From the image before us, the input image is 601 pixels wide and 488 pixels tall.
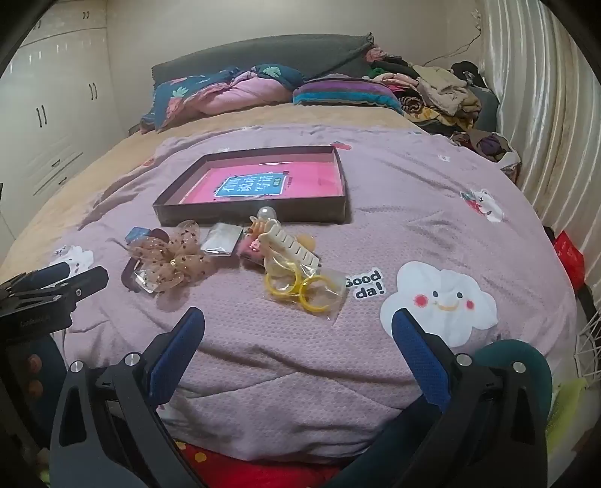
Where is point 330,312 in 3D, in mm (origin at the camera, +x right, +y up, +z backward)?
(31, -65, -218)

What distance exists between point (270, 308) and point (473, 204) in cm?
40.1

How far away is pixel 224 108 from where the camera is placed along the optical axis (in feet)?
3.815

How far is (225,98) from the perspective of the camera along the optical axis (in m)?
1.128

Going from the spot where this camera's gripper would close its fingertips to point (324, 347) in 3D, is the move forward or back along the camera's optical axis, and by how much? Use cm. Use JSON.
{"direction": "forward", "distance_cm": 6.2}

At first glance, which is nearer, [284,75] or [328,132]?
[328,132]

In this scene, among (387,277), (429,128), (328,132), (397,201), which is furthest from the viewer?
(429,128)

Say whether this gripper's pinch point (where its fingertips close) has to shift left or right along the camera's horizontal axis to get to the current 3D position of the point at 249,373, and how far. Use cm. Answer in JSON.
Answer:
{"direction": "left", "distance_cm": 4.6}

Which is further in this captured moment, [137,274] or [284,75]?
[284,75]

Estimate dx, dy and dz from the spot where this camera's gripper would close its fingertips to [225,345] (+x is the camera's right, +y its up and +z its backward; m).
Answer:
(-0.069, -0.055, -0.063)

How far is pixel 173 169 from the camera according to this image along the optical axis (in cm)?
49.5

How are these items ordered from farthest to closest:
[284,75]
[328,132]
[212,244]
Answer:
1. [284,75]
2. [328,132]
3. [212,244]

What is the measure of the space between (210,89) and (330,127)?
920 mm

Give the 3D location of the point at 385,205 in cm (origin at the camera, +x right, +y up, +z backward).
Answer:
(13.4, 6.4, -33.3)

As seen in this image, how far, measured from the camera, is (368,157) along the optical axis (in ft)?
1.561

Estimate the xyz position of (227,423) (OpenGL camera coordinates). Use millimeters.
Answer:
(-67, -168, -163)

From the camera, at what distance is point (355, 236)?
289 mm

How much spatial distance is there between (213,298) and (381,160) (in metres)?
0.432

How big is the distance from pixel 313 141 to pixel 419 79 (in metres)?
1.557

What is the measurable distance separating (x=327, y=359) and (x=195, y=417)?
145mm

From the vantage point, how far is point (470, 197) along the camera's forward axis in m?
0.352

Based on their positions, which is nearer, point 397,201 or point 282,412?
point 282,412

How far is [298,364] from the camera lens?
0.181 m

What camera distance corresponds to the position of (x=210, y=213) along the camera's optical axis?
317 millimetres

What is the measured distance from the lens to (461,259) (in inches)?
9.83

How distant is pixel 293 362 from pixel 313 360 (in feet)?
0.056

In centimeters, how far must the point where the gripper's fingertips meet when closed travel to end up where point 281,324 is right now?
9.2
